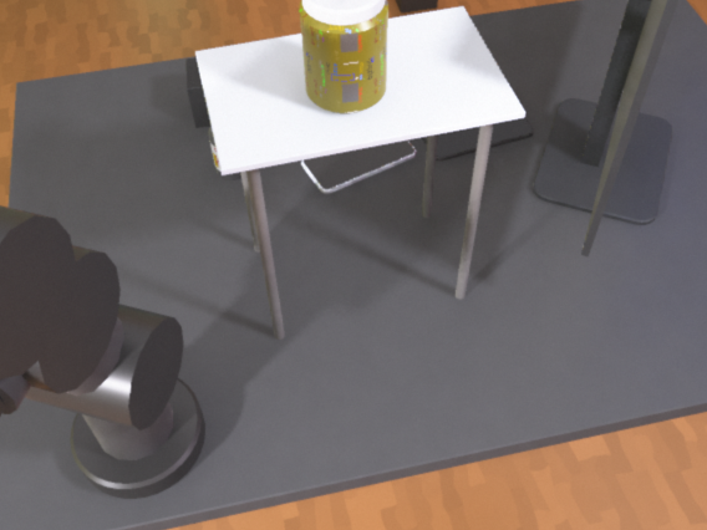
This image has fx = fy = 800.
> Which is closest to the camera between pixel (194, 447) and the jar at (345, 37)?
the jar at (345, 37)
> What is the depth value of the phone at (356, 164) (cm)?
113.7 cm
> How far is the monitor at (651, 136) from where the picture was taken (cm)?
116.2 cm
> Guess how far pixel (288, 266) is from the lens. Answer in cm.
103.8 cm
> Range to pixel (646, 312) (cm)?
98.6 cm
> Quick check: how far is the monitor at (651, 136) from the jar at (345, 37) (cm)?
65.7 cm
> Camera-to-pixel (630, 176) range (cm)?
111.4 cm
> What depth would a depth sensor at the camera report for pixel (461, 218) (cm)?
108.4 cm
